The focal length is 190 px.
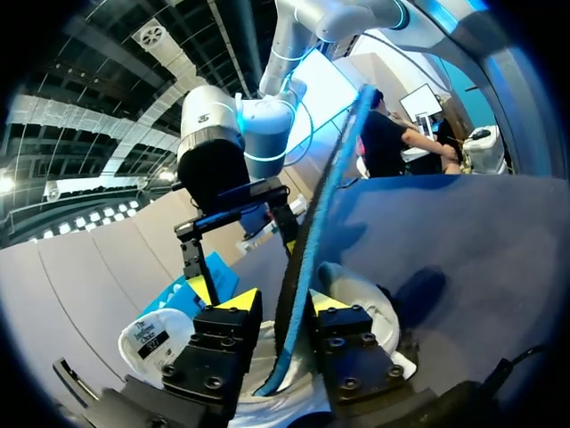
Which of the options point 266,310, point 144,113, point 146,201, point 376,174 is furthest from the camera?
point 146,201

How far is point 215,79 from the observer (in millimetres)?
4353

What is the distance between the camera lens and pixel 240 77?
190.89 inches

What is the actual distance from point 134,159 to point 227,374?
274.34 inches

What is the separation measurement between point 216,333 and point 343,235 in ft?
1.338

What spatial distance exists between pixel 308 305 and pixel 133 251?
7.982ft

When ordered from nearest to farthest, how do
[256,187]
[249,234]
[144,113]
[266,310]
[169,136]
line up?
[256,187] → [266,310] → [249,234] → [144,113] → [169,136]

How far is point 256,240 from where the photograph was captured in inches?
71.88

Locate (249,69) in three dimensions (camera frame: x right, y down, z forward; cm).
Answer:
(-110.6, -490.2, 475.1)

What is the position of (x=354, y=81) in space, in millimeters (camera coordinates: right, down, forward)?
(882, -1703, 1775)

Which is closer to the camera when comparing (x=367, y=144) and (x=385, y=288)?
(x=385, y=288)

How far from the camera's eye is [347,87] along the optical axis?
1.283 m

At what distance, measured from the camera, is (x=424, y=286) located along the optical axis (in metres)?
0.163

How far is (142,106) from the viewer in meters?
3.276

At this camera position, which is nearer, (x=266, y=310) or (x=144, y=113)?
(x=266, y=310)

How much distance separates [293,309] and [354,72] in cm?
269.0

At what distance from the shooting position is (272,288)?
43.2cm

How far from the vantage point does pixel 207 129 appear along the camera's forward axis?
0.154m

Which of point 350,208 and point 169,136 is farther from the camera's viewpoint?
point 169,136

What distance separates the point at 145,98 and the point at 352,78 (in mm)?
4839

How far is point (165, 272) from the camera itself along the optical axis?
6.586ft

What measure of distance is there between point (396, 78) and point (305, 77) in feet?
5.229

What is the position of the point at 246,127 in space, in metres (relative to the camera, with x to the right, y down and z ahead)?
(-0.064, -0.157, 0.298)
